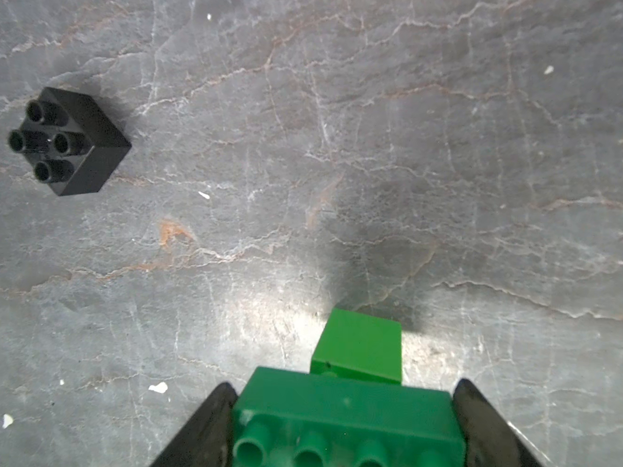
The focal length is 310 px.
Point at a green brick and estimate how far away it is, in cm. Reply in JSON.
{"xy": [329, 437], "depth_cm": 8.4}
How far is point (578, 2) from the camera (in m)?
0.111
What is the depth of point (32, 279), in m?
0.174
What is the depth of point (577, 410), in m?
0.134
